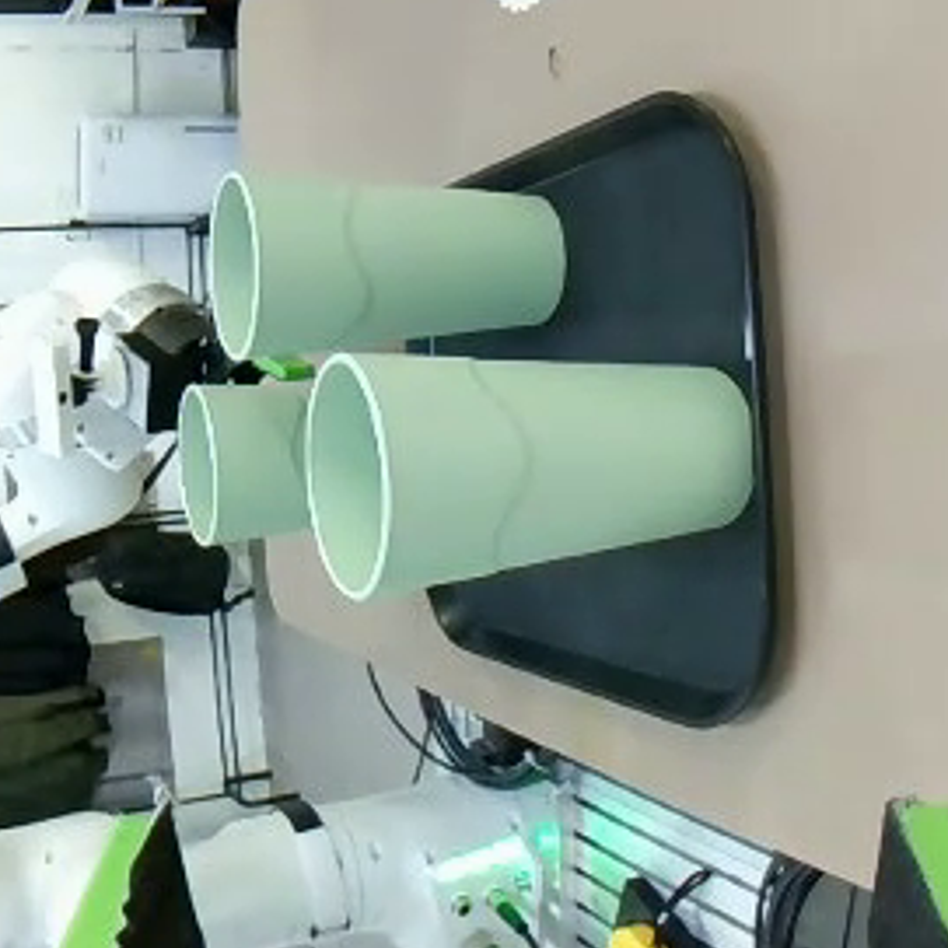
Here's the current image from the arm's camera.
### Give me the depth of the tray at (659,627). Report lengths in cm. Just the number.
55.8

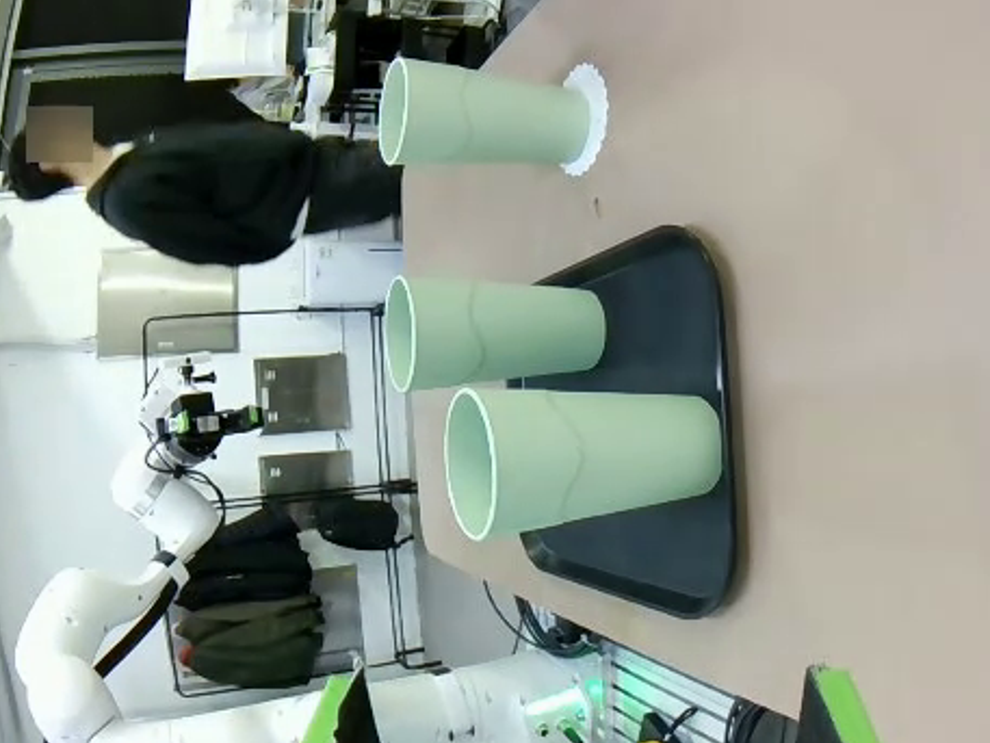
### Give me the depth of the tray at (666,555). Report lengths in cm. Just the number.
55.6

